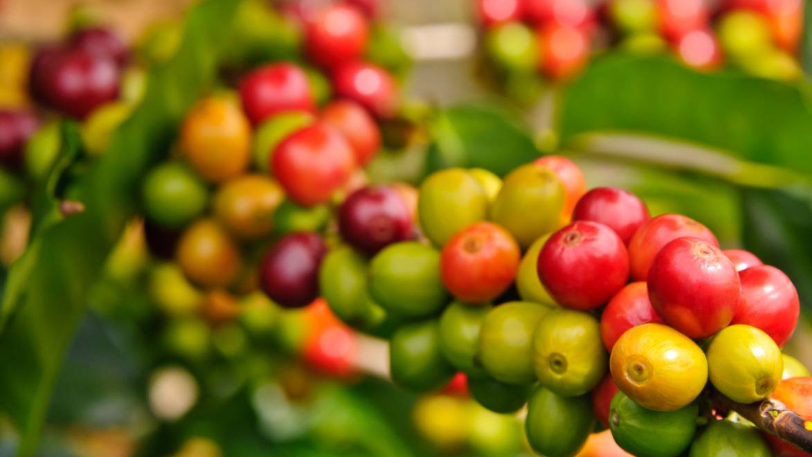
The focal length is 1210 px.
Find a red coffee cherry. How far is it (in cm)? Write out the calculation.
Location: (693, 287)
Endpoints: (672, 241), (715, 332)
Size in the image = sqrt((715 - 672)^2 + (332 - 241)^2) = 101 px
Physical size ≈ 1.5 cm
Distance = focal length * physical size / size in the image = 1210 * 1.5 / 101 = 18.0 cm
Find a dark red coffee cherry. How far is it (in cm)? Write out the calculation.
Location: (292, 269)
Endpoints: (278, 304), (307, 232)
Size in the image = sqrt((307 - 278)^2 + (304 - 232)^2) = 78 px
Physical size ≈ 1.5 cm
Distance = focal length * physical size / size in the image = 1210 * 1.5 / 78 = 23.3 cm
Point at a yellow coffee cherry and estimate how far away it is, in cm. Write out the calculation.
Location: (658, 366)
Endpoints: (613, 347), (704, 386)
Size in the image = sqrt((704 - 613)^2 + (386 - 347)^2) = 99 px
Physical size ≈ 1.4 cm
Distance = focal length * physical size / size in the image = 1210 * 1.4 / 99 = 17.1 cm
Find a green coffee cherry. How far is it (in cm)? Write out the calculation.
Location: (651, 428)
Endpoints: (609, 420), (695, 436)
Size in the image = sqrt((695 - 609)^2 + (436 - 420)^2) = 87 px
Physical size ≈ 1.3 cm
Distance = focal length * physical size / size in the image = 1210 * 1.3 / 87 = 18.1 cm
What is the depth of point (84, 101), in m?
0.297
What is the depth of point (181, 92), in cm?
27.3
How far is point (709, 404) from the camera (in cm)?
18.6
